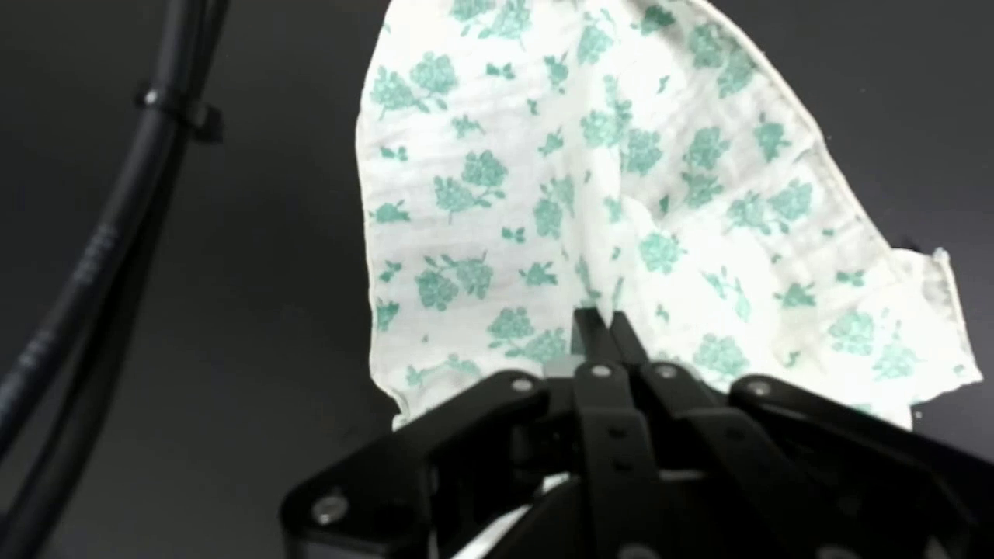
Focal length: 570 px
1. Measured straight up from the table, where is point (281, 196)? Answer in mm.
0 mm
